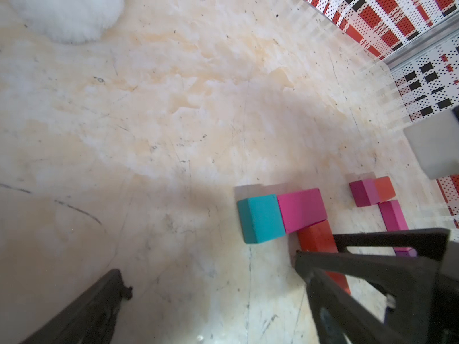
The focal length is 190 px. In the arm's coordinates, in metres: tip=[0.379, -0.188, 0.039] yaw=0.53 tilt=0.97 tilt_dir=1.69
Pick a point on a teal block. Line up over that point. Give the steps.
Teal block: pixel (260, 216)
Where the gripper would land: (189, 274)
Error right in the image ≈ 0.046 m
Error up in the image ≈ 0.035 m
Image right, in the arm's axes = (cos(yaw), sin(yaw)) = (cos(0.53), sin(0.53)) = (0.863, 0.506)
Image up, in the arm's axes = (-sin(yaw), cos(yaw)) = (-0.506, 0.863)
Move = error right * image right + error up * image up = 0.046 * (0.863, 0.506) + 0.035 * (-0.506, 0.863) = (0.022, 0.053) m
Goal = tip + move = (0.379, -0.188) + (0.022, 0.053) = (0.401, -0.135) m
Distance to move = sqrt(0.022^2 + 0.053^2) = 0.057 m
Already lined up (within 0.02 m)? 0.057 >= 0.02, so no
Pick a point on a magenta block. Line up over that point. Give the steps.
Magenta block: pixel (300, 205)
Where the gripper would land: (189, 274)
Error right in the image ≈ 0.091 m
Error up in the image ≈ 0.047 m
Image right, in the arm's axes = (cos(yaw), sin(yaw)) = (cos(0.53), sin(0.53)) = (0.863, 0.506)
Image up, in the arm's axes = (-sin(yaw), cos(yaw)) = (-0.506, 0.863)
Move = error right * image right + error up * image up = 0.091 * (0.863, 0.506) + 0.047 * (-0.506, 0.863) = (0.055, 0.087) m
Goal = tip + move = (0.379, -0.188) + (0.055, 0.087) = (0.434, -0.101) m
Distance to move = sqrt(0.055^2 + 0.087^2) = 0.103 m
Already lined up (within 0.02 m)? 0.103 >= 0.02, so no
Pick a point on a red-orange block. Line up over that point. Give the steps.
Red-orange block: pixel (383, 183)
Where the gripper would land: (189, 274)
Error right in the image ≈ 0.271 m
Error up in the image ≈ 0.095 m
Image right, in the arm's axes = (cos(yaw), sin(yaw)) = (cos(0.53), sin(0.53)) = (0.863, 0.506)
Image up, in the arm's axes = (-sin(yaw), cos(yaw)) = (-0.506, 0.863)
Move = error right * image right + error up * image up = 0.271 * (0.863, 0.506) + 0.095 * (-0.506, 0.863) = (0.186, 0.219) m
Goal = tip + move = (0.379, -0.188) + (0.186, 0.219) = (0.565, 0.031) m
Distance to move = sqrt(0.186^2 + 0.219^2) = 0.287 m
Already lined up (within 0.02 m)? 0.287 >= 0.02, so no
